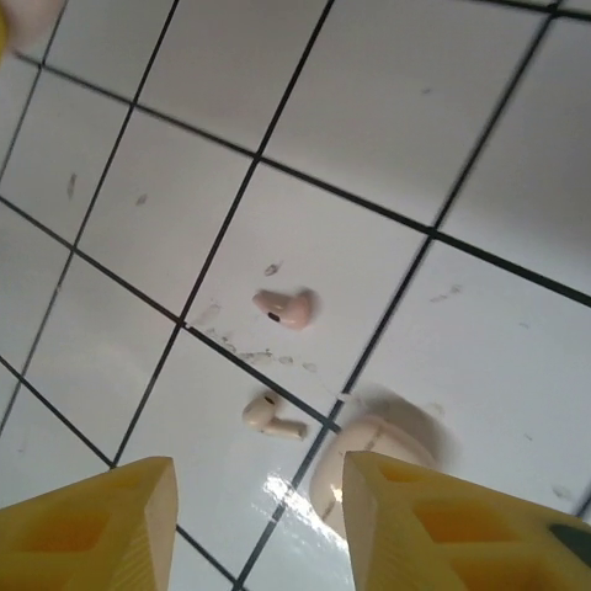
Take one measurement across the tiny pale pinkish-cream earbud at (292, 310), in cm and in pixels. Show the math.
True size ≈ 2.5 cm
Endpoints: (261, 310), (312, 310)
Size in pixels = 312 − 261 = 51 px
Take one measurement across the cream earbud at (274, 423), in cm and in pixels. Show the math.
True size ≈ 2.6 cm
Endpoints: (252, 401), (290, 438)
Size in pixels = √((290 − 252)² + (438 − 401)²) = 53 px
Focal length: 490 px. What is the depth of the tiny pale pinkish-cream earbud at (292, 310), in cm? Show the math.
Depth = focal length × true size / size in pixels = 490 × 2.5 / 51 = 24.0 cm
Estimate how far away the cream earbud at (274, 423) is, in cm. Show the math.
Depth = focal length × true size / size in pixels = 490 × 2.6 / 53 = 24.0 cm
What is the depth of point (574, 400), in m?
0.186
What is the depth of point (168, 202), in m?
0.285
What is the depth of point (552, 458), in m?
0.189
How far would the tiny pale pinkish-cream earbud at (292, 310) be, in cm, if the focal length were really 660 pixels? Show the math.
Depth = focal length × true size / size in pixels = 660 × 2.5 / 51 = 32.4 cm
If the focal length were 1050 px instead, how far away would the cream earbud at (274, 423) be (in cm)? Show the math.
Depth = focal length × true size / size in pixels = 1050 × 2.6 / 53 = 51.5 cm
